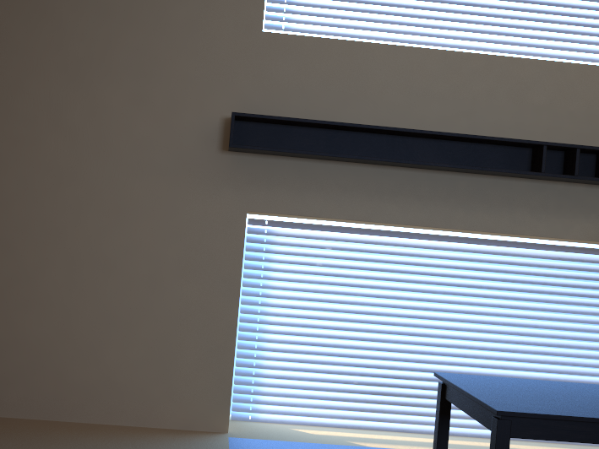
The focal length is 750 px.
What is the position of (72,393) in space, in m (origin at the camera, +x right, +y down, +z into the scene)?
(-1.41, 1.05, 4.56)

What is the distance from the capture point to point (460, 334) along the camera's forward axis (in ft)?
17.1

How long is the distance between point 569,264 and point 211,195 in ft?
8.34

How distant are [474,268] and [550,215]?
623mm

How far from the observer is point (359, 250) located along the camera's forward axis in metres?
5.12

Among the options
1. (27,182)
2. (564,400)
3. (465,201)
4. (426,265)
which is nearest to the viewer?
(564,400)

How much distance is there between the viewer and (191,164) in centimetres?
466

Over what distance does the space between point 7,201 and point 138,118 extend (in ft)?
3.15

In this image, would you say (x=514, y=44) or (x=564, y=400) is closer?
(x=564, y=400)

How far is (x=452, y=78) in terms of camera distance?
4.86 m

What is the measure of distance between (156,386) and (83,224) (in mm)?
1113

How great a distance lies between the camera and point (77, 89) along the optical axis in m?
4.60

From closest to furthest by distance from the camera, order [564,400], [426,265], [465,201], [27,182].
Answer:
[564,400] < [27,182] < [465,201] < [426,265]

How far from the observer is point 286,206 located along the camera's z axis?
4.72 meters

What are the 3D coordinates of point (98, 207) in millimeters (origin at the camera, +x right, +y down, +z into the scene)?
(-1250, -108, 4598)

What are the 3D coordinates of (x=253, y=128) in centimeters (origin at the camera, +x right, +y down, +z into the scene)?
(-29, -60, 468)

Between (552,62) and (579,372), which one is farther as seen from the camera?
(579,372)

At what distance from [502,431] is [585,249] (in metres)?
2.55

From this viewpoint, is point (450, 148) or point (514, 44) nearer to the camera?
point (450, 148)

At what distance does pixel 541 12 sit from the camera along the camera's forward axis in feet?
17.4

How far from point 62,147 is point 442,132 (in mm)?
2337

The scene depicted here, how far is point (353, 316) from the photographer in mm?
5128

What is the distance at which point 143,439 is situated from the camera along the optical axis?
14.2 ft
